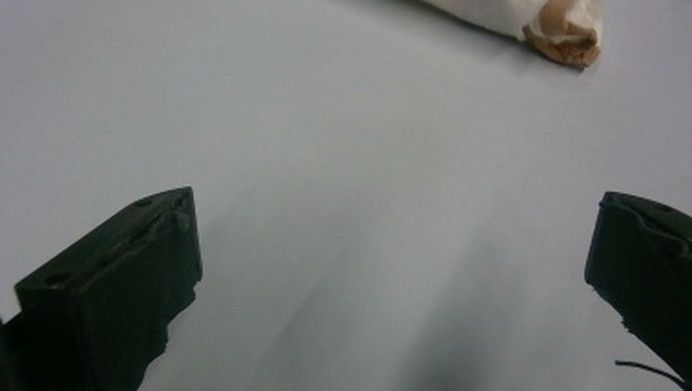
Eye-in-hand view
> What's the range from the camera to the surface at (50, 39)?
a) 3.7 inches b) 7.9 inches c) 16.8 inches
b)
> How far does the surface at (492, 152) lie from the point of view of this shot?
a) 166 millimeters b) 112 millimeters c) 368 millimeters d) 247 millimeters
a)
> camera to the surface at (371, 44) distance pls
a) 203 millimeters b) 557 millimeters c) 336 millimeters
a)
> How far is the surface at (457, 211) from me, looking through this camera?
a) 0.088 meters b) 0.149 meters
b)
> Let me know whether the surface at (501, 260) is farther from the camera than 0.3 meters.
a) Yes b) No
b)
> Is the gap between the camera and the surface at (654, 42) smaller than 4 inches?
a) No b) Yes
a)
